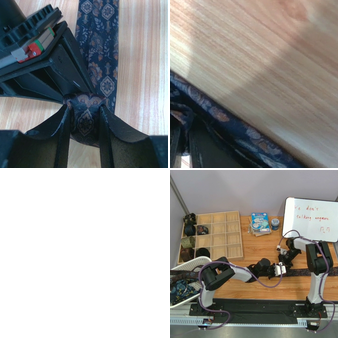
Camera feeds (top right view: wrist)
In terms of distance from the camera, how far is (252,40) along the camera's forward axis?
3.27 inches

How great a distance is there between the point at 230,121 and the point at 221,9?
0.176ft

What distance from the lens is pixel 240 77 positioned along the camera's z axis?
100 mm

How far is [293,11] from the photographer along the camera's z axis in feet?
0.226

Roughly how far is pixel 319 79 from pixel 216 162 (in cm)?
3.7

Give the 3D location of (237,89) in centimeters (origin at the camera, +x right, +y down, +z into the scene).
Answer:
(-0.6, 0.2, 10.7)

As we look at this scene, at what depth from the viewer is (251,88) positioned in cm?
10.1

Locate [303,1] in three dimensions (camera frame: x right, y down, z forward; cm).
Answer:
(0.9, -1.6, 6.6)

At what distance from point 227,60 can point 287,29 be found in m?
0.027

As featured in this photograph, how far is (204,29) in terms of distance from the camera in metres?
0.090

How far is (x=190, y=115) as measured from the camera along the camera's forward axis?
12.7 centimetres

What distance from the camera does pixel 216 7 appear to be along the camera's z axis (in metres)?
0.080

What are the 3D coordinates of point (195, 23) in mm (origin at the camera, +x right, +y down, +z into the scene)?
(-17, -17, 90)

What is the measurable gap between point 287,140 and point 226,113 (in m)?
0.024

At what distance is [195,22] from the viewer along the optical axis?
3.54 inches

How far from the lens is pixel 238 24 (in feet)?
0.266
